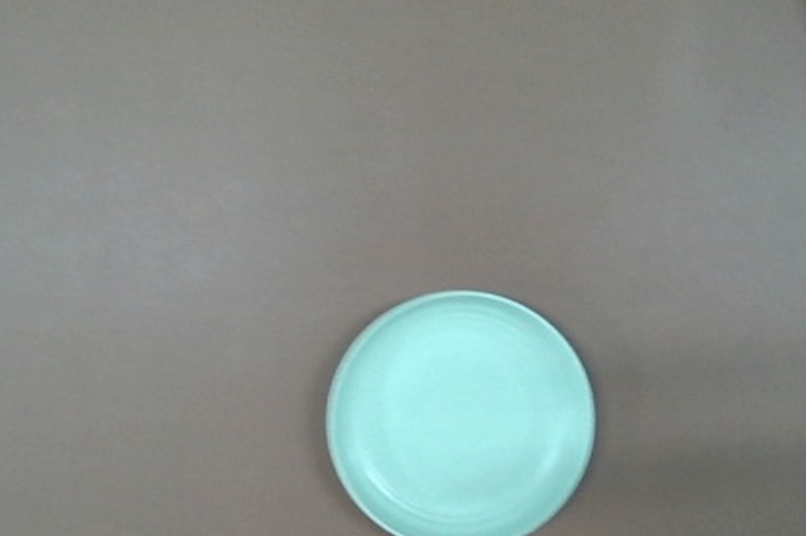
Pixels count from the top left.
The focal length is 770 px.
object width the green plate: 7.9 inches
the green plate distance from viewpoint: 23.7 inches
